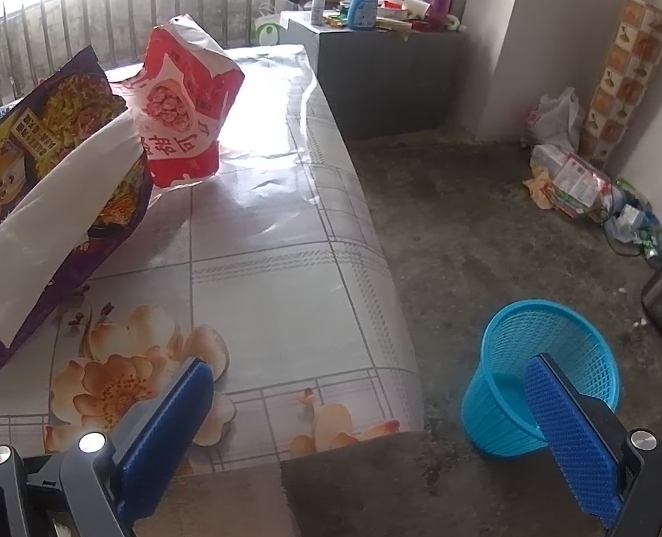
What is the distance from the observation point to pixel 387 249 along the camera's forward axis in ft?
3.096

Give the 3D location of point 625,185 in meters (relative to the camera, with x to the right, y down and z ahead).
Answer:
(1.217, -0.343, 1.213)

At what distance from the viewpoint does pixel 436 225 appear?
1017 millimetres

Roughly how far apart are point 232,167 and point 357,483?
21.26 inches

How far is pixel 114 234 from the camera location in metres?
0.215

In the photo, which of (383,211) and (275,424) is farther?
(383,211)

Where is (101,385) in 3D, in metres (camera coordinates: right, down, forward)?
(-0.133, 0.067, 0.182)

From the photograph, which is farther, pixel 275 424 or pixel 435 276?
pixel 435 276

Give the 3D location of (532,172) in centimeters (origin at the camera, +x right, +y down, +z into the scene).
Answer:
(73.1, -35.0, 121.8)

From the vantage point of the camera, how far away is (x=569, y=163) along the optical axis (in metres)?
1.119

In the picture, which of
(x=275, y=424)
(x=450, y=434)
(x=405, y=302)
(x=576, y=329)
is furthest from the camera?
(x=405, y=302)

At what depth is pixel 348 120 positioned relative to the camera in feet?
3.956

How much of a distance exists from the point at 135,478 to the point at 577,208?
1.338 meters

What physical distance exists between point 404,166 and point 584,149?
2.652ft

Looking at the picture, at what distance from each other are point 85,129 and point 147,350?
17.5 centimetres

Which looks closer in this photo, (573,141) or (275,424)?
(275,424)

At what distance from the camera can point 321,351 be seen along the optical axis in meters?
0.211

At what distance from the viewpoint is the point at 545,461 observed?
0.589 m

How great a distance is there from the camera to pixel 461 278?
89.4cm

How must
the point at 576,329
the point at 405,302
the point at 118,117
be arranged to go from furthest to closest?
the point at 405,302 > the point at 576,329 > the point at 118,117

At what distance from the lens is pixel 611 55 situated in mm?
954

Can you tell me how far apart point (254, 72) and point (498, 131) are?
1190mm

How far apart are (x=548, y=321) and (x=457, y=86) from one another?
3.684 feet
